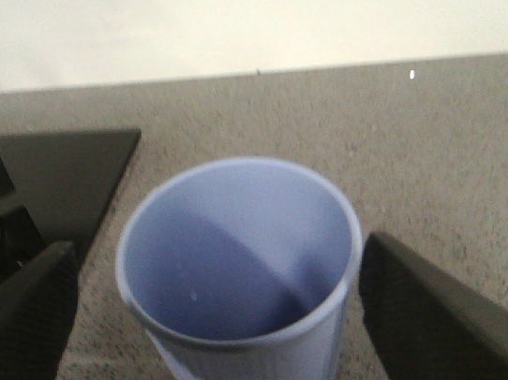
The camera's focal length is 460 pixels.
Only counting the approach direction, the pale blue plastic cup seen at (241, 258) is forward of the fingertip plane by 2.9 inches.
I need to move sideways to line up with the pale blue plastic cup seen at (241, 258), and the move is 0.4 inches to the right.
